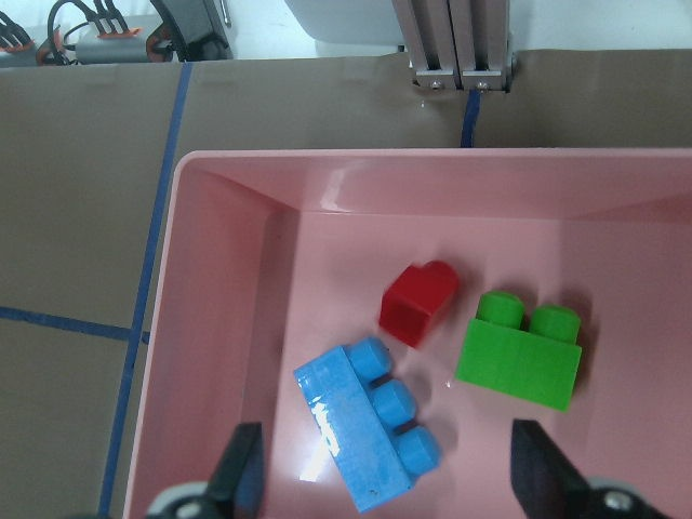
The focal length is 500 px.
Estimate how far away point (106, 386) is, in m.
0.41
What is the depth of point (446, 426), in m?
0.33
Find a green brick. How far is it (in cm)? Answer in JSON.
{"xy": [532, 364], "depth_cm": 28.7}
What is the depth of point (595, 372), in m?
0.30
